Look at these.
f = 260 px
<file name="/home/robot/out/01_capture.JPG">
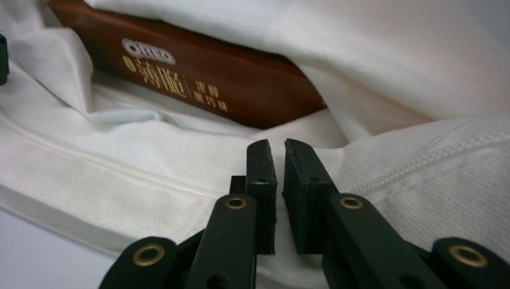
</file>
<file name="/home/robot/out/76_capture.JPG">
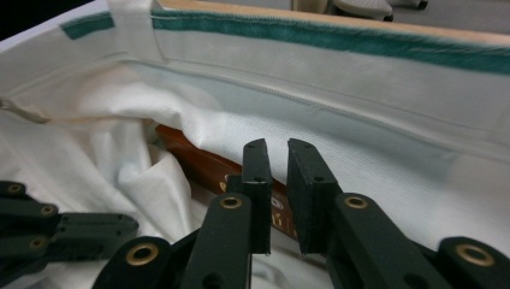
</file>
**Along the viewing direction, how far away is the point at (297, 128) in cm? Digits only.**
13.4

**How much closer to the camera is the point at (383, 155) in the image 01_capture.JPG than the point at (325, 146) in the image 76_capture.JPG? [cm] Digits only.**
4.1

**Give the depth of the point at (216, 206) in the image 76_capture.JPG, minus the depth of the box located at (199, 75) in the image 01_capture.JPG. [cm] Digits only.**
-7.6

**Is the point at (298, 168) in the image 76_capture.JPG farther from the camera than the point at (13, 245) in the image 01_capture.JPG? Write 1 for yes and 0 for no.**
0

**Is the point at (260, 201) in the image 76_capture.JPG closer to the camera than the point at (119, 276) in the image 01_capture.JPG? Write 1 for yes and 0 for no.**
0

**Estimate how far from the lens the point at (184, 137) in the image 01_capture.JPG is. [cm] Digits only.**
11.0

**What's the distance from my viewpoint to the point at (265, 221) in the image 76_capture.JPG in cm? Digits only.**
7.9

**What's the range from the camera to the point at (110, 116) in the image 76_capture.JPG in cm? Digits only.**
18.0

